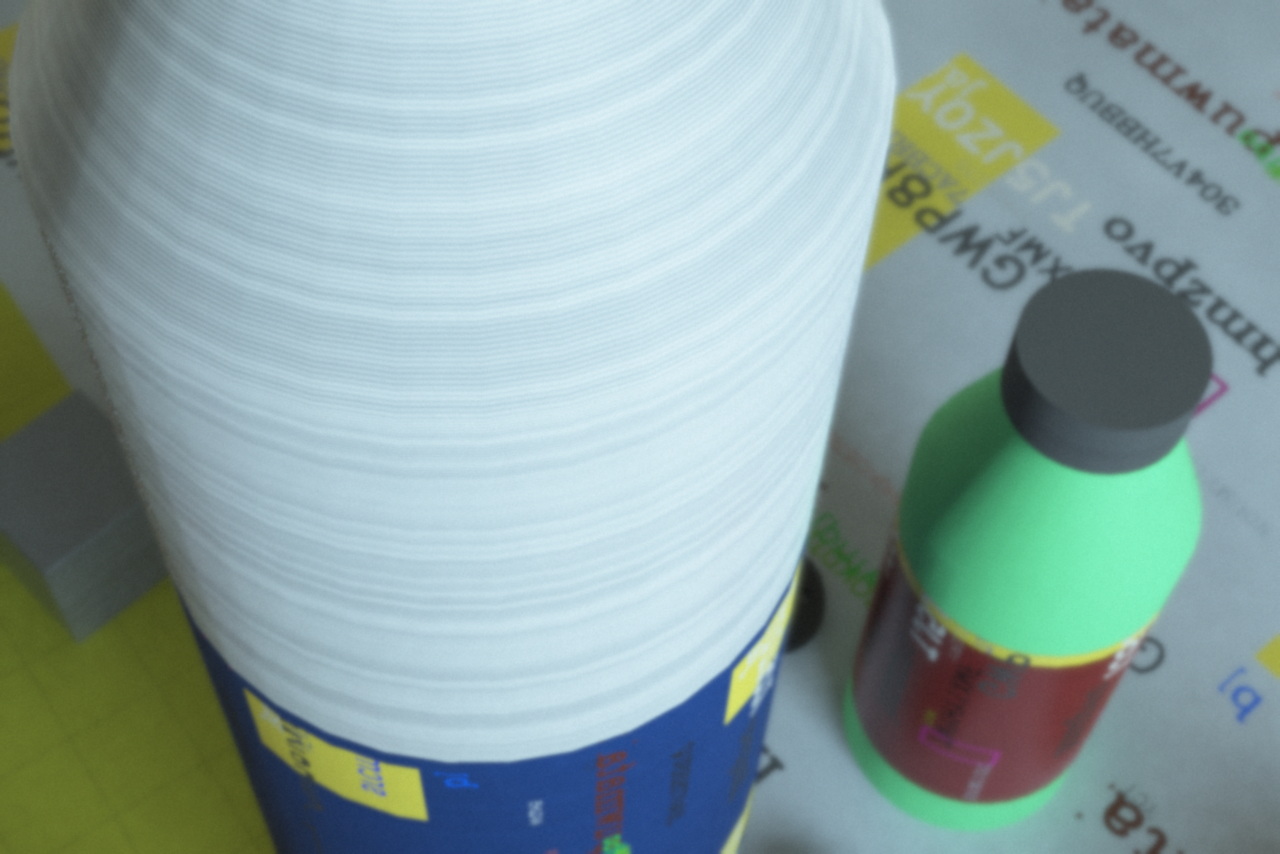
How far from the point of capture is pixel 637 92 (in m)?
0.158

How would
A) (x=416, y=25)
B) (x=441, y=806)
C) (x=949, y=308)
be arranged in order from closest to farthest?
1. (x=416, y=25)
2. (x=441, y=806)
3. (x=949, y=308)

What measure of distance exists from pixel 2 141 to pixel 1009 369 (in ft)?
0.975

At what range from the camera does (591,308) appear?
0.165 meters

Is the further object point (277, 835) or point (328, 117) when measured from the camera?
point (277, 835)

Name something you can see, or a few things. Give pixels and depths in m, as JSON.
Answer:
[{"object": "bottle", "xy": [1031, 552], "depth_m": 0.307}]

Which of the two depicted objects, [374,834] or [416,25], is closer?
[416,25]

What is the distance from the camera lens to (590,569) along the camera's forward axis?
196 millimetres

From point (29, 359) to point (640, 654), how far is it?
0.274m

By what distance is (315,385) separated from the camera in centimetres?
16.7

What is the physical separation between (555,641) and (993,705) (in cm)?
15.6

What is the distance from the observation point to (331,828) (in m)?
0.268

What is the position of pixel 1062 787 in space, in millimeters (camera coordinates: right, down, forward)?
(88, 75, 400)

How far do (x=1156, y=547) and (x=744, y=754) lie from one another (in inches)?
3.07

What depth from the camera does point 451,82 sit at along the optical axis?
0.153 meters

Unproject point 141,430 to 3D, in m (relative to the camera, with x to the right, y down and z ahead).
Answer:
(-0.051, 0.000, 0.195)

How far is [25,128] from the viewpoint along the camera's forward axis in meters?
0.180

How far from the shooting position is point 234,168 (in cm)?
16.0
